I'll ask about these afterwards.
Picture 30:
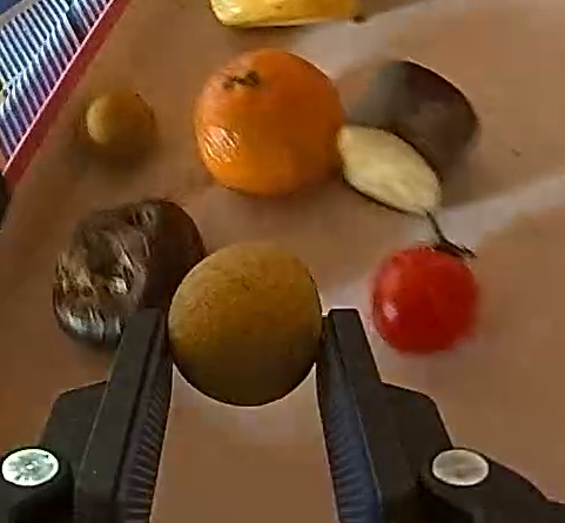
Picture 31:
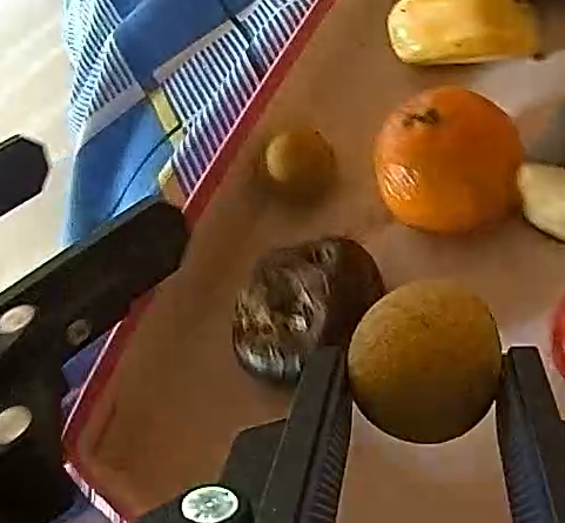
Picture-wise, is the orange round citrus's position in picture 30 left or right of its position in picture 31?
left
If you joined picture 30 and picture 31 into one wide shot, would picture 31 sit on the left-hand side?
yes
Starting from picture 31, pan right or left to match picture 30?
right
